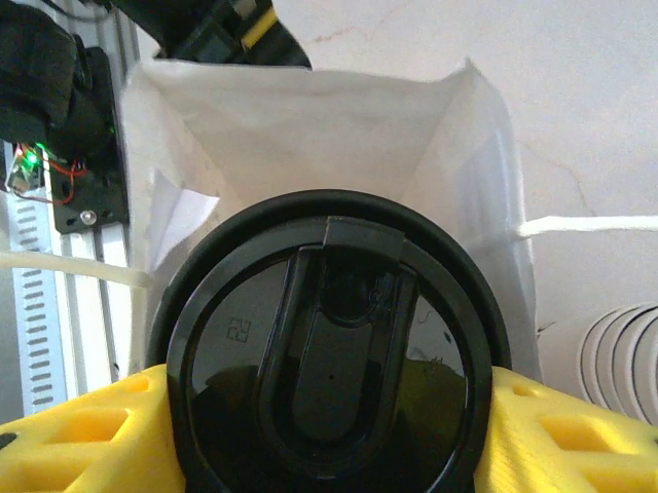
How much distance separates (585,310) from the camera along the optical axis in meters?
0.38

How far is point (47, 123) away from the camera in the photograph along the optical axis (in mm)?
305

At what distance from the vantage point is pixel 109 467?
60 millimetres

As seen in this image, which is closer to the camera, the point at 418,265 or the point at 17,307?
the point at 418,265

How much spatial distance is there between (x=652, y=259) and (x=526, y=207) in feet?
0.42

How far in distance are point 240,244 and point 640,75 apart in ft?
1.68

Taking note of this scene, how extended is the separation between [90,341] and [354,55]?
1.270 feet

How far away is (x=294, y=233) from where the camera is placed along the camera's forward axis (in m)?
0.08

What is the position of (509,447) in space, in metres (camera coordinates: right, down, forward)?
(0.035, 0.039, 0.077)

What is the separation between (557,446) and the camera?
0.06 metres

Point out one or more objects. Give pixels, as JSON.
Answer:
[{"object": "open paper bag", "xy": [308, 134]}]

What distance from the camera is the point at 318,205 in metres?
0.09

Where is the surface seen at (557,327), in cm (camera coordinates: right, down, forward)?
(18.6, 6.5, 32.2)

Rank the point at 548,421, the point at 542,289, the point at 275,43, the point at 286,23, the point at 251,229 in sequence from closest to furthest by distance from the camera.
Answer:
the point at 548,421 → the point at 251,229 → the point at 275,43 → the point at 542,289 → the point at 286,23

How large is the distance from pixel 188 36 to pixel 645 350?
0.920ft

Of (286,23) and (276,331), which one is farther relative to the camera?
(286,23)

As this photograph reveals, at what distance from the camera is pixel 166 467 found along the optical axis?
8.1 cm

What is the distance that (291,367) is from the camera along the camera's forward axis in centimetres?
8.1
